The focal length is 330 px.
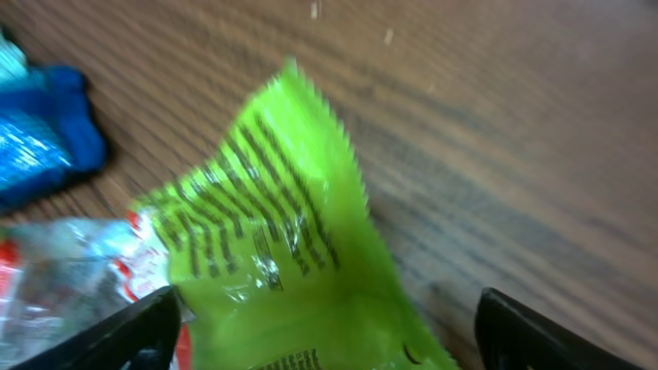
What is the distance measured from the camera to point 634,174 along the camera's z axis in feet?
0.42

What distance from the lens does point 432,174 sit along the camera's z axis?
0.448 feet

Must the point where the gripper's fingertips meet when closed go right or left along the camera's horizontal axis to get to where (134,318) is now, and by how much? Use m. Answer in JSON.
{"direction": "left", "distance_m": 0.043}

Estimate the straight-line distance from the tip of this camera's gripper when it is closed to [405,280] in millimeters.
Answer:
46

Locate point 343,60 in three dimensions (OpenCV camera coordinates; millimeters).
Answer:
(8, -57, 152)

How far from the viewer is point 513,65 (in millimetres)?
144

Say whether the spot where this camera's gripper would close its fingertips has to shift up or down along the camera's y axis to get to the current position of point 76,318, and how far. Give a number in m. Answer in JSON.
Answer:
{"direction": "down", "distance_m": 0.018}

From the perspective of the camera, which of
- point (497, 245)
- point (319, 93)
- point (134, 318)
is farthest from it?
point (319, 93)

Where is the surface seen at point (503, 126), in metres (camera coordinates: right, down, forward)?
(0.074, -0.024, 0.138)

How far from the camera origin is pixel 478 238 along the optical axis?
129 mm

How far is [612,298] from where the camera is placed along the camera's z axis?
120 mm

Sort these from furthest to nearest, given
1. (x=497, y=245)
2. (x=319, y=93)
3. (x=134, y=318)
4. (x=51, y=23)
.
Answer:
(x=51, y=23) > (x=319, y=93) > (x=497, y=245) > (x=134, y=318)

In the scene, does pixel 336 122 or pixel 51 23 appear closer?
pixel 336 122

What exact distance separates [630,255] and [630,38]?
0.302 ft

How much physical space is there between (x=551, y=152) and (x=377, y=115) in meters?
0.07

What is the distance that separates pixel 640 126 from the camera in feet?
0.43

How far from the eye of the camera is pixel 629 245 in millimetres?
123

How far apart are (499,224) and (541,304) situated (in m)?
0.03

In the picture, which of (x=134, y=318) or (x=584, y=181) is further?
(x=584, y=181)

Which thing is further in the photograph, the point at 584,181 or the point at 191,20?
the point at 191,20

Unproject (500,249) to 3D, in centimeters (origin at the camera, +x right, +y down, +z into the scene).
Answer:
(6.7, 2.5, 12.7)

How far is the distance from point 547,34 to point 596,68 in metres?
0.03

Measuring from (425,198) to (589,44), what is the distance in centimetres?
9.9

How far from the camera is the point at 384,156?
140mm

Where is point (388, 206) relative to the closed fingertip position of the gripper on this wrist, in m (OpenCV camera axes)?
(0.025, -0.026, 0.041)

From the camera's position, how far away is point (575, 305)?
0.12m

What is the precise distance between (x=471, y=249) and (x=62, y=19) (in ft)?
0.76
